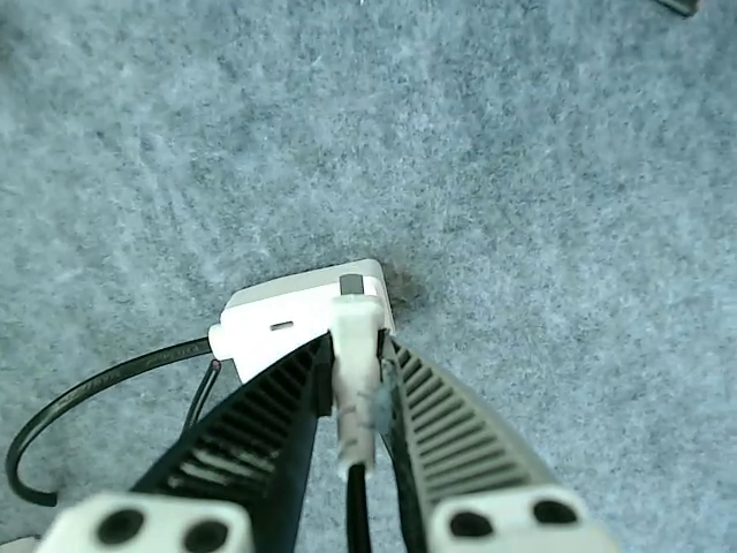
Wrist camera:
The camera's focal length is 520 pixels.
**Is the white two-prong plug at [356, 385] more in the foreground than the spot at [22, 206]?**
yes

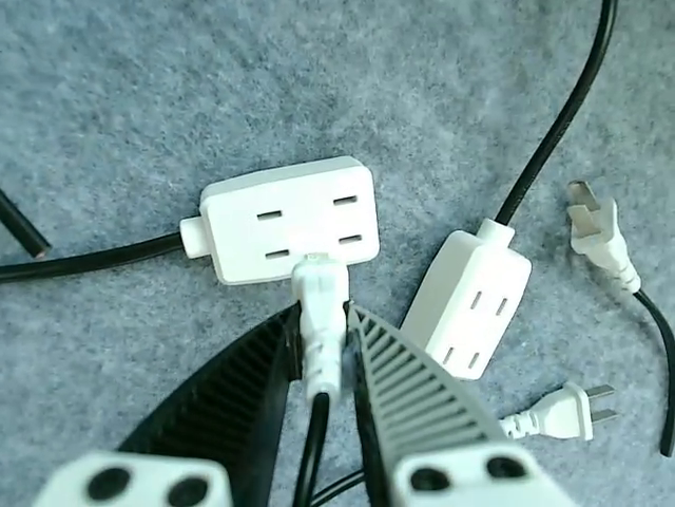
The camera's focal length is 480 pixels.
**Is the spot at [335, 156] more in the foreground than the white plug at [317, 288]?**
no

